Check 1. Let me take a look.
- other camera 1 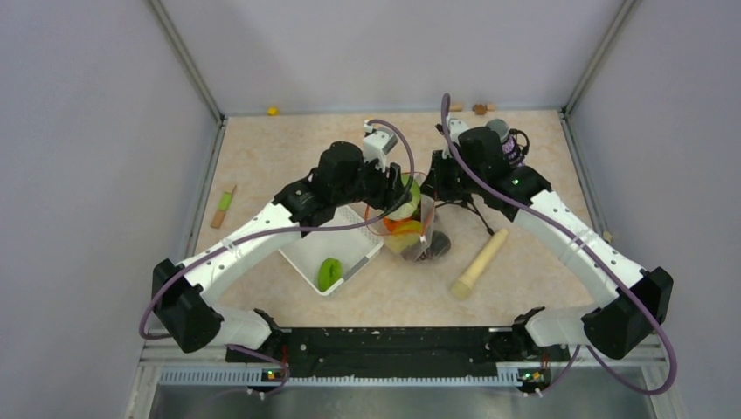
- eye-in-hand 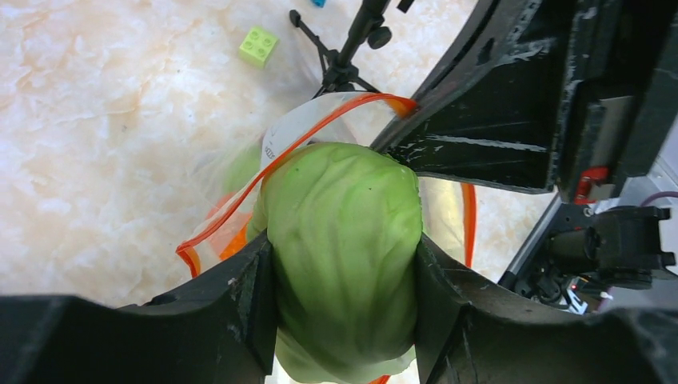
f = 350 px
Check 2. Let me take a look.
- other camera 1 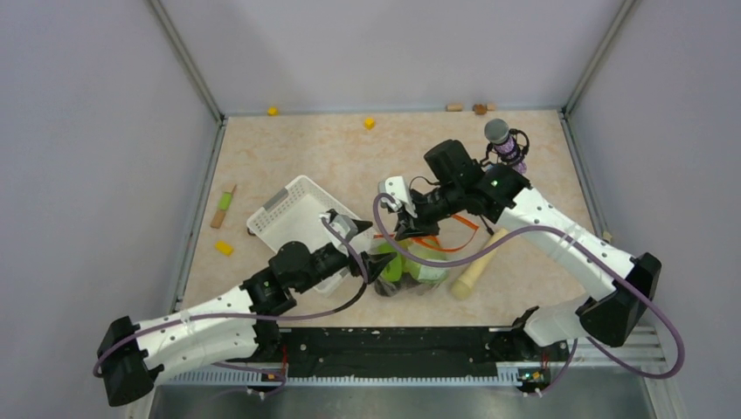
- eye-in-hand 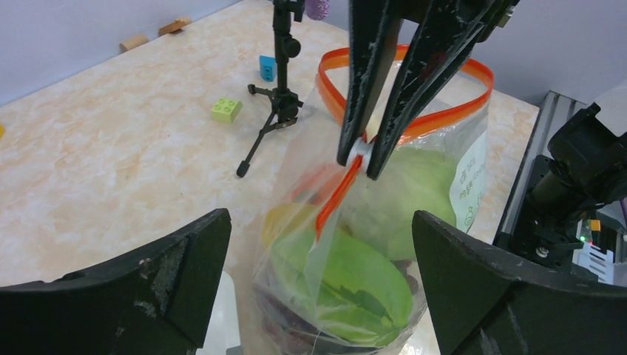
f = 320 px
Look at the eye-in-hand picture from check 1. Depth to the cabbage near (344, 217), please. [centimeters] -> 11.3 centimetres
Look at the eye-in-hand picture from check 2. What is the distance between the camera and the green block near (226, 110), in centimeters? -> 49.0 centimetres
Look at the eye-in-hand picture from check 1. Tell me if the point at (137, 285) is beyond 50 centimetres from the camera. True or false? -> false
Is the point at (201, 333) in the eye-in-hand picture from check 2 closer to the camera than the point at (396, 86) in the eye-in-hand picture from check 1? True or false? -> true
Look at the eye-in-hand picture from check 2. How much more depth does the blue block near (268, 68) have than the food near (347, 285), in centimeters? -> 37.3 centimetres
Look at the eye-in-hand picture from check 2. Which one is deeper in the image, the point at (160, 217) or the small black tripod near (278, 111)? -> the small black tripod near (278, 111)
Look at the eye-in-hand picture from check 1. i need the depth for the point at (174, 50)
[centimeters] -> 39.1 centimetres
